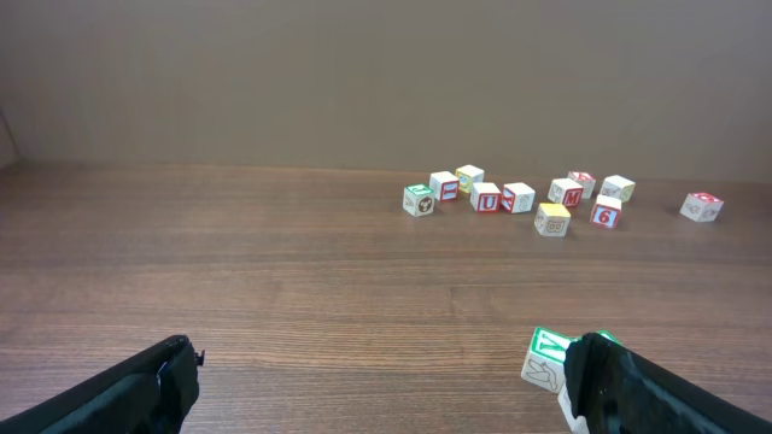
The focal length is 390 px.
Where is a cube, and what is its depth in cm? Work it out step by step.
Pixel: (701, 209)
Edges: (694, 220), (708, 192)
Apparent size = sqrt((708 - 694)^2 + (220 - 192)^2) = 31 px
True size ≈ 4.2 cm
Depth = focal length * true size / apparent size = 390 * 4.2 / 31 = 52.8 cm
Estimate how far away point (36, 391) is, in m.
0.27
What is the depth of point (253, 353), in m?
0.31
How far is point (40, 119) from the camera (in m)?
0.59
